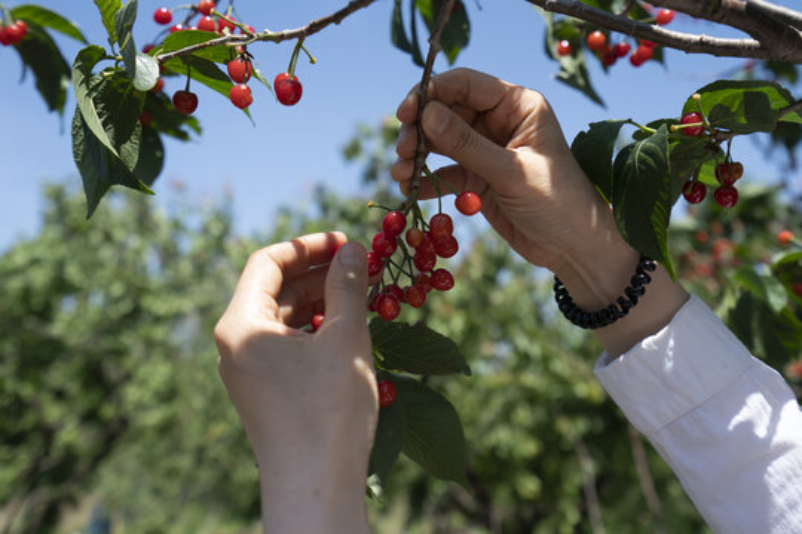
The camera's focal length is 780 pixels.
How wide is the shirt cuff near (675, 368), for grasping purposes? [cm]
~9.0 centimeters

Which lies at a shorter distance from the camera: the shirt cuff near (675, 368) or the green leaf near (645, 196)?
the green leaf

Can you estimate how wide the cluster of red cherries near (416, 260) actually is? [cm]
~5.8 centimeters

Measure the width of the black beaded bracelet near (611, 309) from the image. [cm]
~6.4 centimeters

